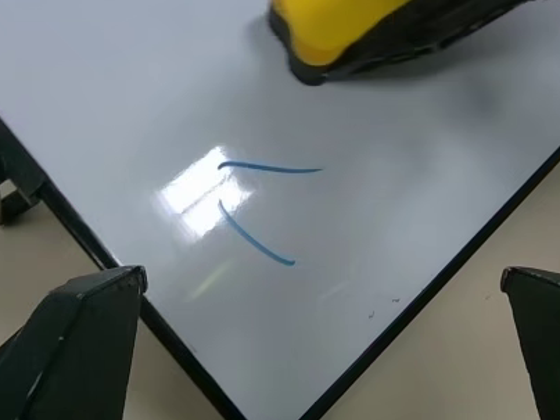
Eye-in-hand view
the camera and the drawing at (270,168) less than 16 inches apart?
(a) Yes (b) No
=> (a) Yes
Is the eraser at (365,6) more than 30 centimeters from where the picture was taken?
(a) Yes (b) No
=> (b) No
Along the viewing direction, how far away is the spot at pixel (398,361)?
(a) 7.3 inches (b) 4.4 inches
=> (a) 7.3 inches
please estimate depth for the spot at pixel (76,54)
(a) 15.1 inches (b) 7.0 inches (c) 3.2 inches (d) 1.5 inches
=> (b) 7.0 inches
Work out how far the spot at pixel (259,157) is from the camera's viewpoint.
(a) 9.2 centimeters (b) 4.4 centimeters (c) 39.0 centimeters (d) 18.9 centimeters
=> (d) 18.9 centimeters
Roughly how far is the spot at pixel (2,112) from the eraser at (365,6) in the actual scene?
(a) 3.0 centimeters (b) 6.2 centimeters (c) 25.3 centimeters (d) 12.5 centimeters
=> (d) 12.5 centimeters
